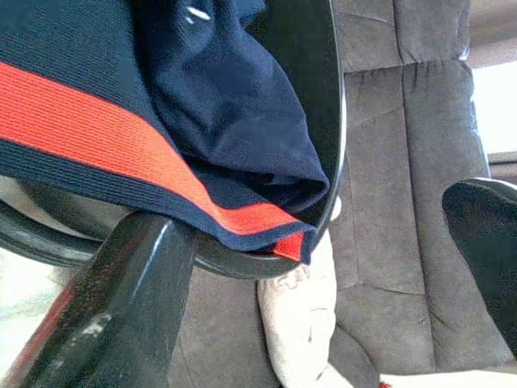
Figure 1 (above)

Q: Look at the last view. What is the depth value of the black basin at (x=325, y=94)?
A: The black basin at (x=325, y=94) sits about 0.338 m away.
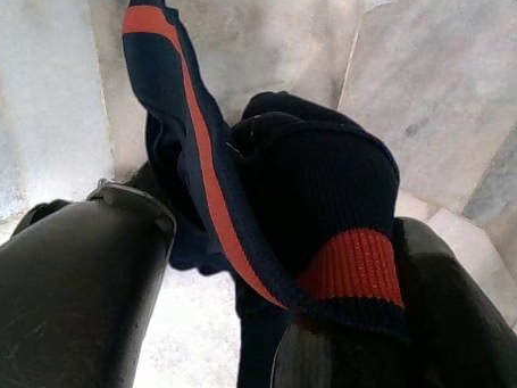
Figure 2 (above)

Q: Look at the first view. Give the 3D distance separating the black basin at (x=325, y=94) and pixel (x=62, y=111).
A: Straight line: 0.292 m.
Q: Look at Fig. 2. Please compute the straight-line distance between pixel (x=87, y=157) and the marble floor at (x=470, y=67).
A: Roughly 0.535 m.
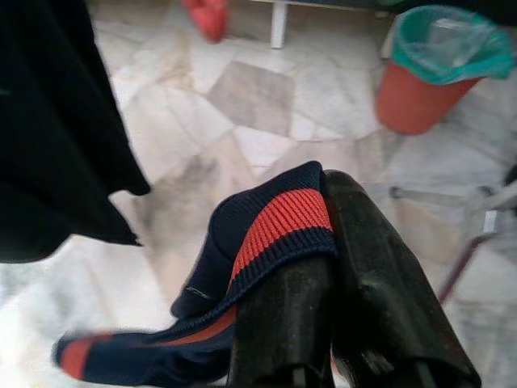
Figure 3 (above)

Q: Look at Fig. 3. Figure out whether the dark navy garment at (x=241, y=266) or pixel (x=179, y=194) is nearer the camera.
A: the dark navy garment at (x=241, y=266)
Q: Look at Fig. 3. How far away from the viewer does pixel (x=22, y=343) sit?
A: Roughly 0.685 m from the viewpoint.
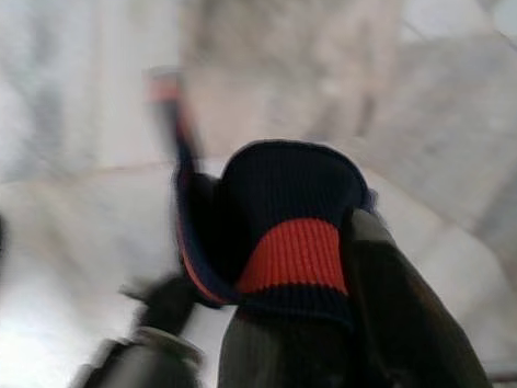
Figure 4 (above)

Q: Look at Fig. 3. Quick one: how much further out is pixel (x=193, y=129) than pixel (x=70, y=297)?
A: 0.232 m behind.
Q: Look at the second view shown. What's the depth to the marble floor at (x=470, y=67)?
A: 0.639 m or so.
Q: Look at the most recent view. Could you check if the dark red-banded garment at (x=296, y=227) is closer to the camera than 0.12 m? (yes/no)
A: Yes.
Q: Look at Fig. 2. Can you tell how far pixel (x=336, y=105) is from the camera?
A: Pixel (x=336, y=105) sits about 0.627 m away.
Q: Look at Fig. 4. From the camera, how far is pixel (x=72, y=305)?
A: I'd say 0.614 m.
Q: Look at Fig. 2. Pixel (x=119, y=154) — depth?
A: Somewhere near 0.607 m.
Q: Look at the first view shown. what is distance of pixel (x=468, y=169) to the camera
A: I'd say 0.963 m.
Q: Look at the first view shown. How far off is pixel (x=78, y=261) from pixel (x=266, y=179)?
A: It's about 0.093 m.
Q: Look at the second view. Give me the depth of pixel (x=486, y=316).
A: Somewhere near 0.059 m.
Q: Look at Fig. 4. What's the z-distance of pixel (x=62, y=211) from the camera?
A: Looks like 0.613 m.
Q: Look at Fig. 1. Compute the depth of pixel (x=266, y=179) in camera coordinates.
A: Somewhere near 0.176 m.
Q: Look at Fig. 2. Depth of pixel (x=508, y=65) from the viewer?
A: 0.645 m.
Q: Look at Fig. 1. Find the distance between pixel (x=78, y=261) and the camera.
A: The depth is 0.105 m.
